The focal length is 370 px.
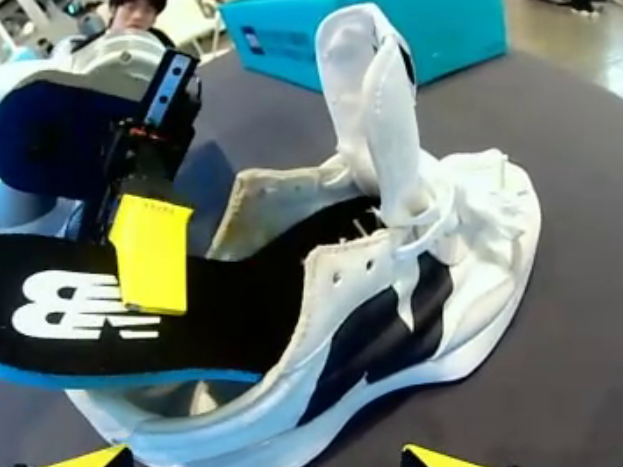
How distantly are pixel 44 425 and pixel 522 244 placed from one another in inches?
15.13

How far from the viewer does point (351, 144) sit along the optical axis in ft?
0.55

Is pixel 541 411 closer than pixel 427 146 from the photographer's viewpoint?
Yes

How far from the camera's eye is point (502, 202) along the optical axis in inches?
6.67

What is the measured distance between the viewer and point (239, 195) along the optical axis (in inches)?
6.23

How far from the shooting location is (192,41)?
96.34 inches

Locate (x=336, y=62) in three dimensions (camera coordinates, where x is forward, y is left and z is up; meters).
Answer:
(0.148, -0.012, 0.075)

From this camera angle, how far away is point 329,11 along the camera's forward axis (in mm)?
341

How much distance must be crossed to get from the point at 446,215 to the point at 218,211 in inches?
9.82

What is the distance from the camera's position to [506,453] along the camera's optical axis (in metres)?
0.15

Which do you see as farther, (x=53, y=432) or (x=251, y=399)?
(x=53, y=432)

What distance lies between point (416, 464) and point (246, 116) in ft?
1.56

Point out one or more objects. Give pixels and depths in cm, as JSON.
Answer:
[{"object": "shoe", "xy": [385, 290], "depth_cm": 14.5}]

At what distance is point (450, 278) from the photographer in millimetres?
169

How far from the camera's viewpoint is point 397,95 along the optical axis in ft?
0.34

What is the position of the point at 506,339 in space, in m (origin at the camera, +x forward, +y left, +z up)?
(0.195, -0.120, -0.057)

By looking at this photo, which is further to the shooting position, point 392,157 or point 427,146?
point 427,146

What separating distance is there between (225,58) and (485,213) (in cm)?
77.6
